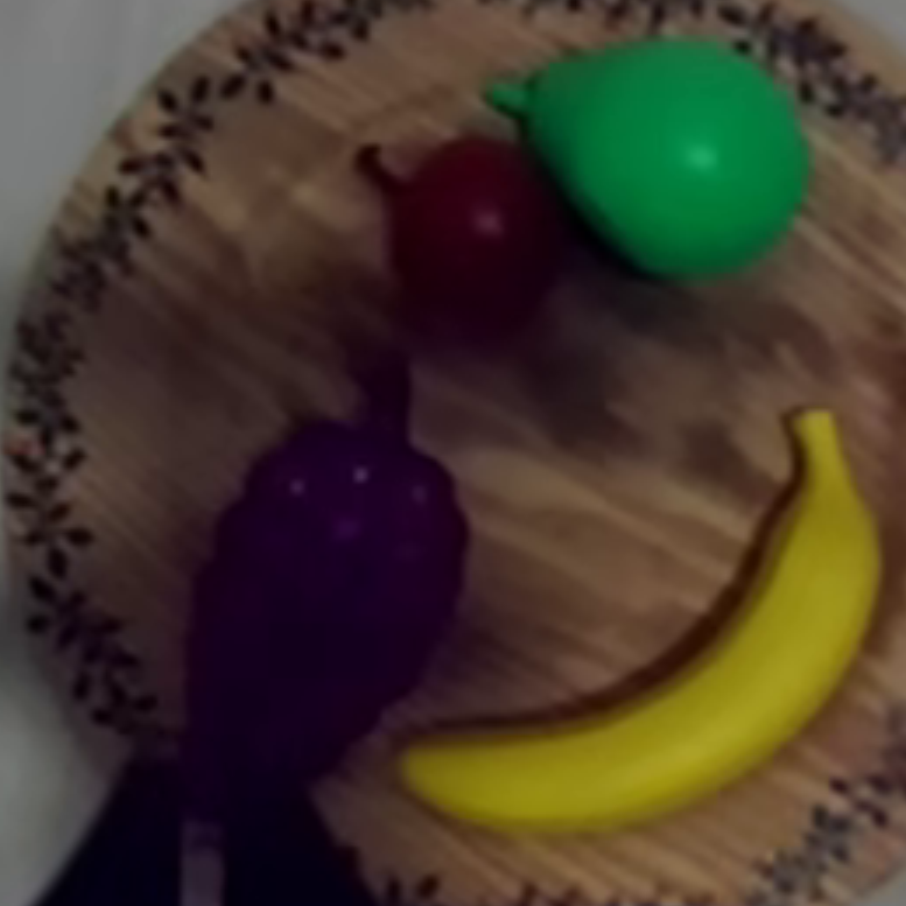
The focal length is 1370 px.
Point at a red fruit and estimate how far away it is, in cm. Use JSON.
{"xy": [477, 225], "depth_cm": 33.5}
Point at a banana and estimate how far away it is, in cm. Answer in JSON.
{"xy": [592, 771], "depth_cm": 32.9}
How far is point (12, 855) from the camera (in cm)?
39.3
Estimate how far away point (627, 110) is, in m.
0.312
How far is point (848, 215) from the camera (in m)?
0.346
